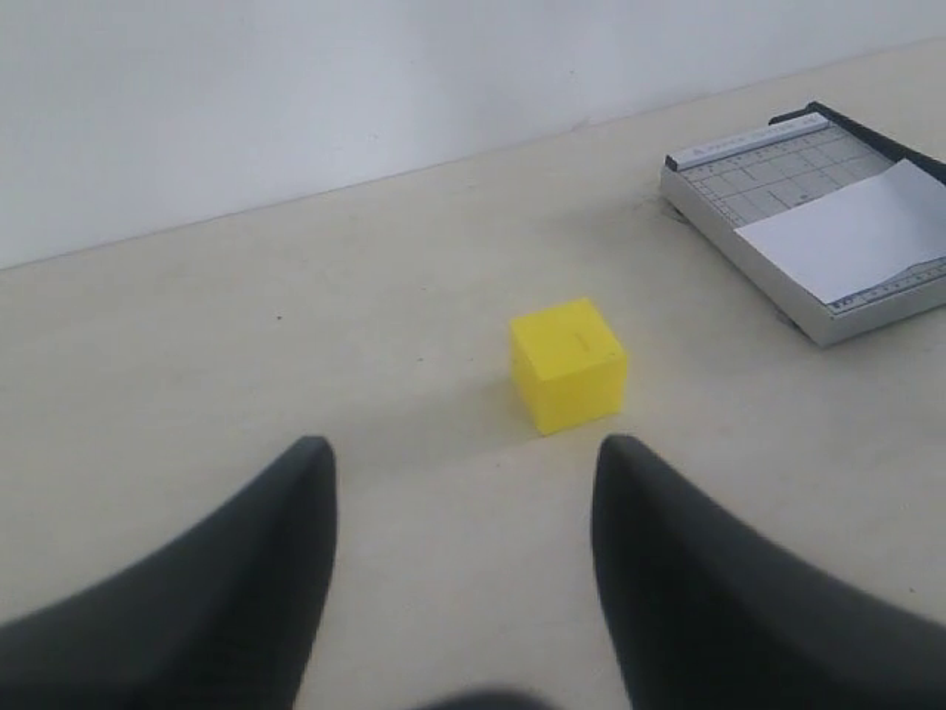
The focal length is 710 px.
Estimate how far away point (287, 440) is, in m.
0.513
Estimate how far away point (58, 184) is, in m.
0.636
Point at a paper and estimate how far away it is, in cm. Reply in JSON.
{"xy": [849, 240], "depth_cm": 56.5}
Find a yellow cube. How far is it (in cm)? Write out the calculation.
Position in the image: (569, 361)
Endpoints: (551, 308), (587, 421)
Apparent size = sqrt((587 - 551)^2 + (421 - 308)^2) = 119 px
Actual size: about 8.3 cm
Depth = focal length * actual size / apparent size = 710 * 8.3 / 119 = 49.5 cm
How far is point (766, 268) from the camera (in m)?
0.561
